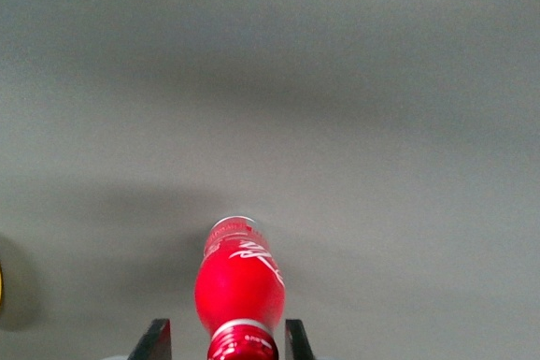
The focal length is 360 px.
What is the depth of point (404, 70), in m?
0.296
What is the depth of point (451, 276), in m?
0.330
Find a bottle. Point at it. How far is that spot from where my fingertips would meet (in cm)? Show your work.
Where the fingertips would meet: pixel (222, 336), depth ≈ 15.5 cm
Bottle: pixel (239, 286), depth ≈ 17.2 cm
Ahead = object depth - fingertip depth = 17.2 - 15.5 = 1.7 cm
Right of the fingertips ≈ 0.7 cm
Down from the fingertips ≈ -1.8 cm
Straight-line distance = √(ahead² + right² + down²) = √(1.7² + 0.7² + (-1.8)²) = 2.6 cm
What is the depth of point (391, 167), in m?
0.309
